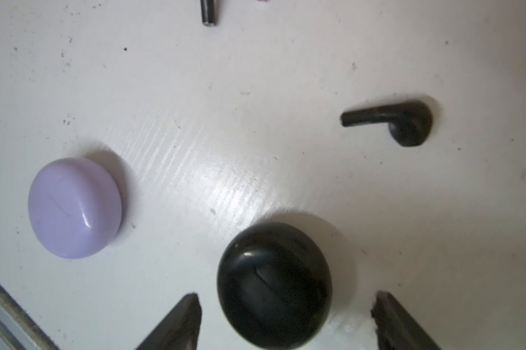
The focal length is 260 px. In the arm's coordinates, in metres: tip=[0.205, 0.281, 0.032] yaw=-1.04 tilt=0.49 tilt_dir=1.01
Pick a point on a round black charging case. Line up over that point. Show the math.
Round black charging case: pixel (274, 284)
Spot straight below the gripper: (287, 299)
Gap right in the picture ~ -0.005 m
Gap up in the picture ~ 0.005 m
Picture right, in the arm's axes = (cos(yaw), sin(yaw)) = (cos(-1.04), sin(-1.04)) = (0.506, -0.862)
Picture up, in the arm's axes = (-sin(yaw), cos(yaw)) = (0.862, 0.506)
Move = gap right * picture right + gap up * picture up = -0.005 * (0.506, -0.862) + 0.005 * (0.862, 0.506) = (0.002, 0.007) m
Goal = tip + move = (0.205, 0.281) + (0.002, 0.007) = (0.207, 0.288) m
Length of the move = sqrt(0.002**2 + 0.007**2) = 0.007 m
Already lined up (within 0.02 m)? 0.007 < 0.02, so yes
